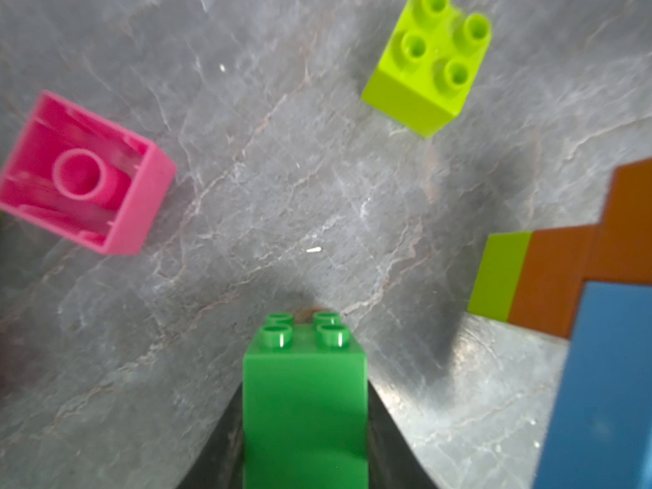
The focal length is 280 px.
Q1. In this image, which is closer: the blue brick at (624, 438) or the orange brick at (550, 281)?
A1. the blue brick

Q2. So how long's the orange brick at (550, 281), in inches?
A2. roughly 1.2in

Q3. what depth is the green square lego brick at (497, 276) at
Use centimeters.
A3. roughly 10.4cm

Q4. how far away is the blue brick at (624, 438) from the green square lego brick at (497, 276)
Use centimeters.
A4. roughly 5.2cm

